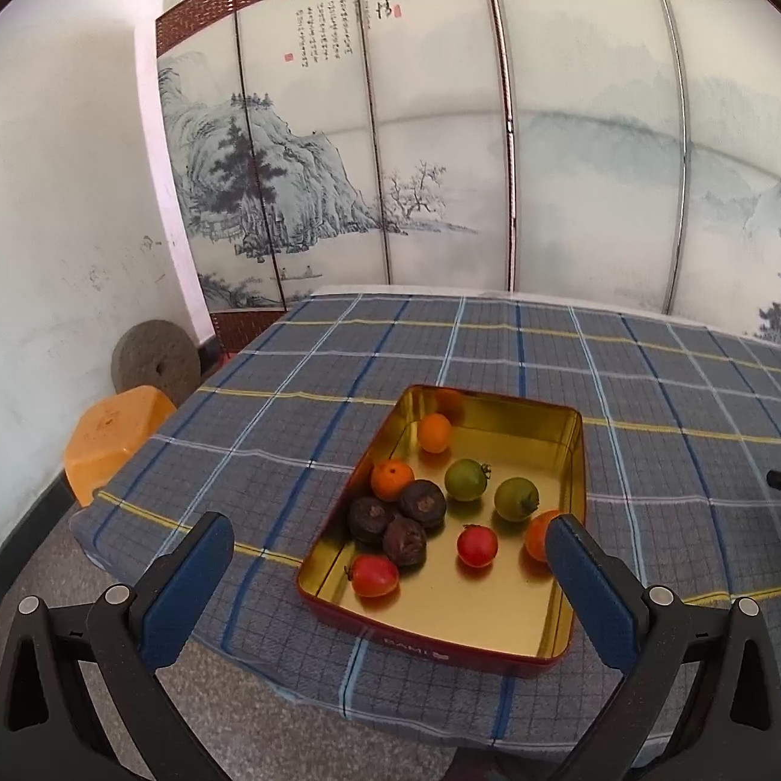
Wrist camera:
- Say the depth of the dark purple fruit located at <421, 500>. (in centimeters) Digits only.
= 28.6
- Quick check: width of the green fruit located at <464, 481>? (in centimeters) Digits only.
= 3.6
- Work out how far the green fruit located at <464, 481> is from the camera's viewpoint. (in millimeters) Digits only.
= 293
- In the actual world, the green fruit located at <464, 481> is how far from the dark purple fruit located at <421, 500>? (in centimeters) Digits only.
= 3.9
